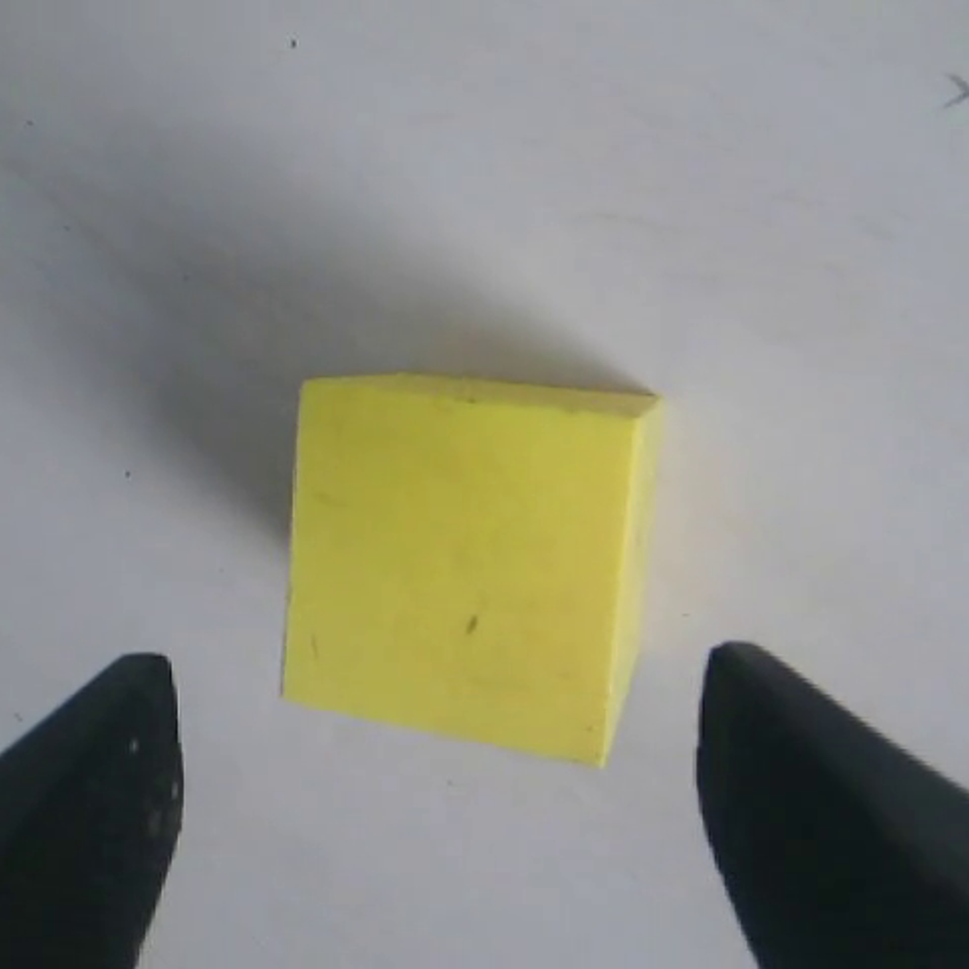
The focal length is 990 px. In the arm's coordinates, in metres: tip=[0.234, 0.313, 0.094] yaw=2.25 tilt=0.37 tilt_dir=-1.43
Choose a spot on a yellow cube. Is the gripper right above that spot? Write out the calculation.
Yellow cube: pixel (473, 523)
Spot straight below the gripper: (525, 597)
Gap right in the image ~ -0.010 m
Gap up in the image ~ 0.012 m
Image right, in the arm's axes = (cos(yaw), sin(yaw)) = (cos(2.25), sin(2.25)) = (-0.628, 0.778)
Image up, in the arm's axes = (-sin(yaw), cos(yaw)) = (-0.778, -0.628)
Move = gap right * image right + gap up * image up = -0.010 * (-0.628, 0.778) + 0.012 * (-0.778, -0.628) = (-0.003, -0.015) m
Goal = tip + move = (0.234, 0.313) + (-0.003, -0.015) = (0.231, 0.298) m
Distance to move = sqrt((-0.003)**2 + (-0.015)**2) = 0.015 m
Lined up (within 0.02 m)? 0.015 < 0.02, so yes
